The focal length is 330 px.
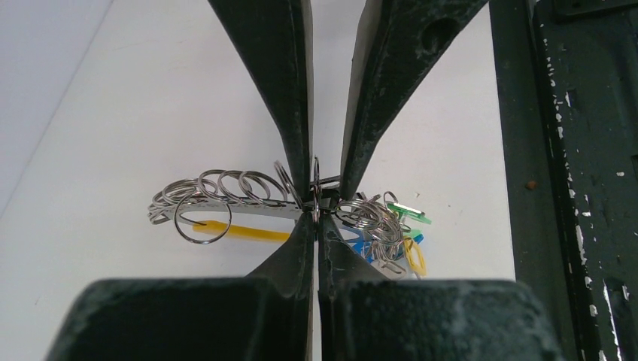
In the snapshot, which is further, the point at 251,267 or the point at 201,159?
the point at 201,159

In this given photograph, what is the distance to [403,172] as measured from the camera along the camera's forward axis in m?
0.293

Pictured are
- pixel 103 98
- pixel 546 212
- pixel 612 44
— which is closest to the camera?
pixel 546 212

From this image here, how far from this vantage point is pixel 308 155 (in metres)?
0.108

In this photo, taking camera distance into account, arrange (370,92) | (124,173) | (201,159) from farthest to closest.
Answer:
(124,173) > (201,159) > (370,92)

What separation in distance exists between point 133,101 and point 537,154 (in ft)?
1.737

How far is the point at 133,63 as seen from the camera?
1.775 feet

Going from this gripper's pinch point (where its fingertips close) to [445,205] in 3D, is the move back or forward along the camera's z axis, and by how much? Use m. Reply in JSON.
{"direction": "forward", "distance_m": 0.118}

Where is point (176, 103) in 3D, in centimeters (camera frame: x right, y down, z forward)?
(-20.4, -11.2, 45.4)

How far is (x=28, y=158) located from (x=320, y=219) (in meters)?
0.632

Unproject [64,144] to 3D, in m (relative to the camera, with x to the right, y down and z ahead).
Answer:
(-0.413, -0.062, 0.515)

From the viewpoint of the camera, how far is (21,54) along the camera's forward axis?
0.529 metres

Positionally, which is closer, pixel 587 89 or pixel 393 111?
pixel 393 111

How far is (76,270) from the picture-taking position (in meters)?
0.393

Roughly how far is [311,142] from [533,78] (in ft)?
0.940

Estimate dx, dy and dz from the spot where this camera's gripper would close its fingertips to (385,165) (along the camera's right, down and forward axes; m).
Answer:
(0.061, -0.034, 0.152)

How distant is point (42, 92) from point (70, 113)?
6.3 cm

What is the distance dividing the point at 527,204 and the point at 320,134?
0.651ft

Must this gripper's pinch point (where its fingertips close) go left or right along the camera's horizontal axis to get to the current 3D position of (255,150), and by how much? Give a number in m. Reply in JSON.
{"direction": "left", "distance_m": 0.072}

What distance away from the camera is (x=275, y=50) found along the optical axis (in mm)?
76

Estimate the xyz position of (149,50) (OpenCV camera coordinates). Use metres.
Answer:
(-0.289, -0.223, 0.540)

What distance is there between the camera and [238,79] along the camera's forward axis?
16.79 inches

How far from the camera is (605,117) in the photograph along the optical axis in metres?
0.248

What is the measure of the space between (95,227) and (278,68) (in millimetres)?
442

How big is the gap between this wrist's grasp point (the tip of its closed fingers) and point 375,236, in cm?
3.3

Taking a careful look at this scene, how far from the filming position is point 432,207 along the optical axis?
27.1 centimetres

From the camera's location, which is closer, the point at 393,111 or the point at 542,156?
the point at 393,111
